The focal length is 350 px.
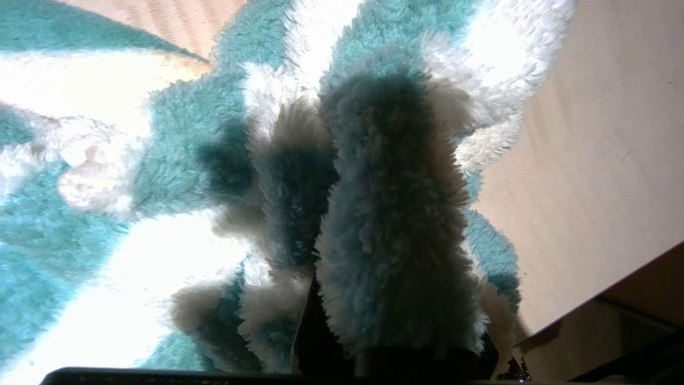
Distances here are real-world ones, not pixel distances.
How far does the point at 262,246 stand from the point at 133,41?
83 millimetres

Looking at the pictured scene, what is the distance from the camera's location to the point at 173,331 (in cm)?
12.1

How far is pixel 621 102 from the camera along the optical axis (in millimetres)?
166

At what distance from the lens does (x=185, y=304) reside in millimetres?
122

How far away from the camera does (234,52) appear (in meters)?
0.12

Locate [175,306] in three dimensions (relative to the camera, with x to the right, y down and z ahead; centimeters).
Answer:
(-5.9, 3.9, 12.2)

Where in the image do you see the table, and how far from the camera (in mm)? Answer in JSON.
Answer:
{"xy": [598, 161], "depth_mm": 166}

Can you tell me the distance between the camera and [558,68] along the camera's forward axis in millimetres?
159

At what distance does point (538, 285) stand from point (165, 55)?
0.19 meters

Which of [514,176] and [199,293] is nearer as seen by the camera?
[199,293]

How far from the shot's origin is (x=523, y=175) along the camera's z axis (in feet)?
0.52

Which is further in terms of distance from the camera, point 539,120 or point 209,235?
point 539,120

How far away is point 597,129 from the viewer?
16.4cm

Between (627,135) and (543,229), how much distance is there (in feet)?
0.21

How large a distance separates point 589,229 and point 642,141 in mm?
52

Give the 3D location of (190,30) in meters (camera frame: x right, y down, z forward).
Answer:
(-0.055, -0.060, 0.125)

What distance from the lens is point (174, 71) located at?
0.389 feet

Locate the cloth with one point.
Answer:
(390, 214)
